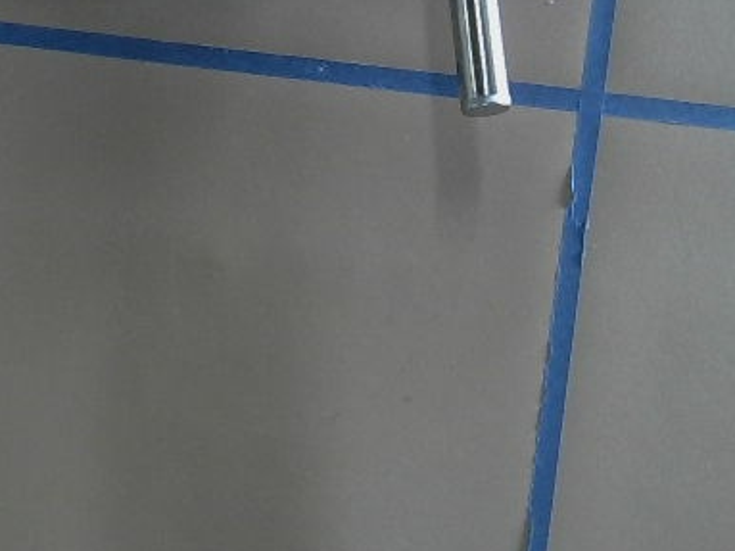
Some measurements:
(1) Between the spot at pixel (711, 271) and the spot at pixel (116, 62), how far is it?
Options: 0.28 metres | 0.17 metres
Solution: 0.28 metres
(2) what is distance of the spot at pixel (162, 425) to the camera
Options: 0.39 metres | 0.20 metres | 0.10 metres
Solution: 0.39 metres
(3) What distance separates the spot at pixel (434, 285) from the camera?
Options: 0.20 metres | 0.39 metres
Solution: 0.39 metres
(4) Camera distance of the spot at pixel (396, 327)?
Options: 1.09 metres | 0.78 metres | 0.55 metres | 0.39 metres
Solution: 0.39 metres
